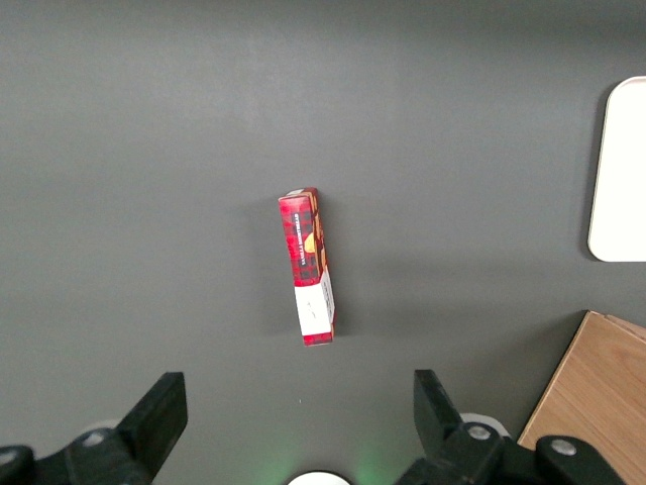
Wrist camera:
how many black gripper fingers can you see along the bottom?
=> there are two black gripper fingers.
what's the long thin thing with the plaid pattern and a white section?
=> it's a small, narrow cardboard box.
Work out how far the tray seen at (620, 172) is from the camera's viewpoint. In centimetres, please.
=> 58 centimetres.
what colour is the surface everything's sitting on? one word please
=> grey
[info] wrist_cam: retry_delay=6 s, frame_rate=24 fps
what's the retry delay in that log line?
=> the retry delay is 6 s.
camera to the spot at pixel (105, 248) distance pls
In centimetres, please.
=> 65 centimetres.
